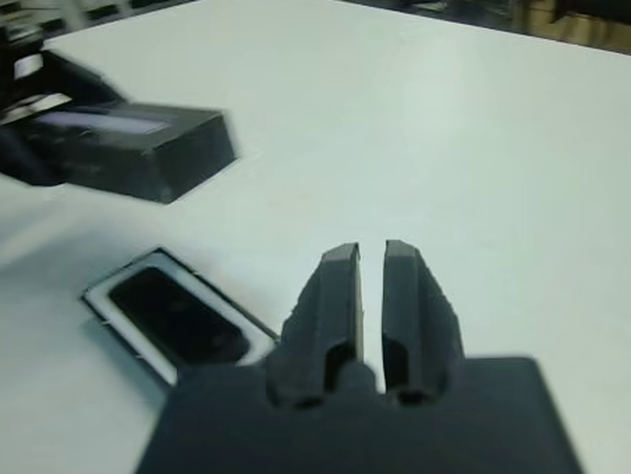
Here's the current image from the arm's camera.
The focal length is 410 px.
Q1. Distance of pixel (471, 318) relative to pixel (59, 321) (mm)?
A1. 230 millimeters

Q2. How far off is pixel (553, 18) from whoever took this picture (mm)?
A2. 2053 millimeters

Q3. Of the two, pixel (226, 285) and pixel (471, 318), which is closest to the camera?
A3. pixel (471, 318)

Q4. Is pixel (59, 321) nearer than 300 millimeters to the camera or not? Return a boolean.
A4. true

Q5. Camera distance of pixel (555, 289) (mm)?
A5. 216 millimeters

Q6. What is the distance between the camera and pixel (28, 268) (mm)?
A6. 292 millimeters

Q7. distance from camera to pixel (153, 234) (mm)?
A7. 302 millimeters

